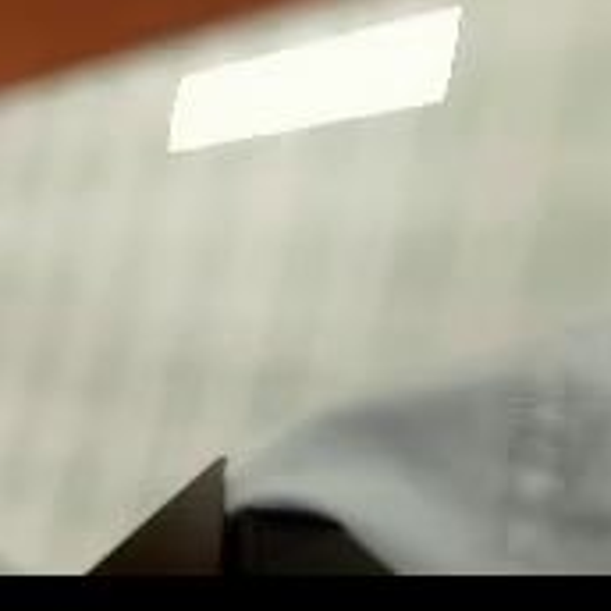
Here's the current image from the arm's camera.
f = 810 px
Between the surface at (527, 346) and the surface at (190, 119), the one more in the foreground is the surface at (527, 346).
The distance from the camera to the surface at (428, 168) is 430 millimeters.
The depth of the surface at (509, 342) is 385 millimeters.
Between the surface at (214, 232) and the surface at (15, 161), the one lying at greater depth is the surface at (15, 161).
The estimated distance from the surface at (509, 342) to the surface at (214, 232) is 205 millimeters.
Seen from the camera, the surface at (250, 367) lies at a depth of 469 millimeters.
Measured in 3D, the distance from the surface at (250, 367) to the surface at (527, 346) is 160 millimeters.
